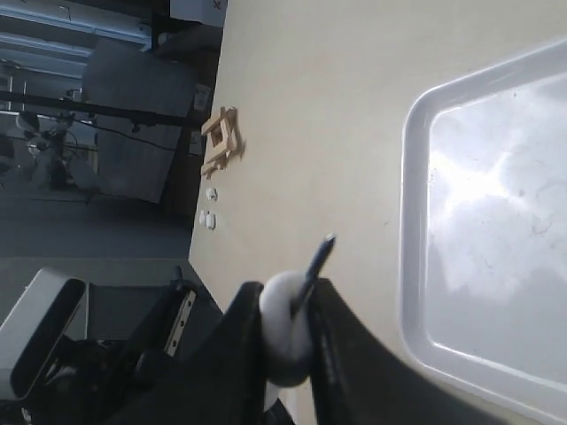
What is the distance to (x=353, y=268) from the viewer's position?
1.275 feet

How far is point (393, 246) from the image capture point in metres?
0.344

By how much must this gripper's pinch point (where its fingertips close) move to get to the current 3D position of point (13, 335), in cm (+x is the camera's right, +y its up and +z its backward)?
(-13.8, -3.8, -10.3)

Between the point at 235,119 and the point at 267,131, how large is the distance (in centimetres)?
14.6

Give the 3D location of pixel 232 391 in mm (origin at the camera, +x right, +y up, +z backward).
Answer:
(-8, -31, -68)

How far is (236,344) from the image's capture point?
0.084 metres

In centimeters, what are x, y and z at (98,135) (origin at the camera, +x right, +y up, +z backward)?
(-69.4, 21.7, -166.1)

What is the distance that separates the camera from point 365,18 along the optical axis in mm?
416

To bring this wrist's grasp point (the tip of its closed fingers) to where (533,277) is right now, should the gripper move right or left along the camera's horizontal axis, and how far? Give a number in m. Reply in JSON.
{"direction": "right", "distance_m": 0.134}

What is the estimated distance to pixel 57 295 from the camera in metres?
0.238

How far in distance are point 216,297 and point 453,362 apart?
1.651 ft

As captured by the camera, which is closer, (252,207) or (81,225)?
(252,207)

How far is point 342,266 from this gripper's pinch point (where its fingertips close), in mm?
292

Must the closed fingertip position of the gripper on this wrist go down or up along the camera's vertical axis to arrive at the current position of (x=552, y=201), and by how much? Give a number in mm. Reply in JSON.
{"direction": "up", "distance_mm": 29}

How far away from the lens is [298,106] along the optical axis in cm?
52.6

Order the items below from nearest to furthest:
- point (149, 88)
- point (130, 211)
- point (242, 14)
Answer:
point (242, 14), point (149, 88), point (130, 211)

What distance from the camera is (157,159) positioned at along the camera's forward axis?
1.742 meters

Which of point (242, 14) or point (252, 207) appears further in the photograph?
point (242, 14)

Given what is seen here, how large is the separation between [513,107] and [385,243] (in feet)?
0.459

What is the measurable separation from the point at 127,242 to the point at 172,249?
18.7 centimetres

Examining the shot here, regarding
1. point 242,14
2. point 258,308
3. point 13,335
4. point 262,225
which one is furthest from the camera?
point 242,14

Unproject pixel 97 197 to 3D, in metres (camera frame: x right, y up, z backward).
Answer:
(-0.816, -0.017, -1.943)

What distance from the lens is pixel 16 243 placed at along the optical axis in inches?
62.29

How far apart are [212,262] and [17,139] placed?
2.243 meters

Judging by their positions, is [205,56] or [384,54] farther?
[205,56]

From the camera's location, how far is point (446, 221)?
0.974 feet

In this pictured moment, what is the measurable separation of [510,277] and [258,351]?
0.208 metres
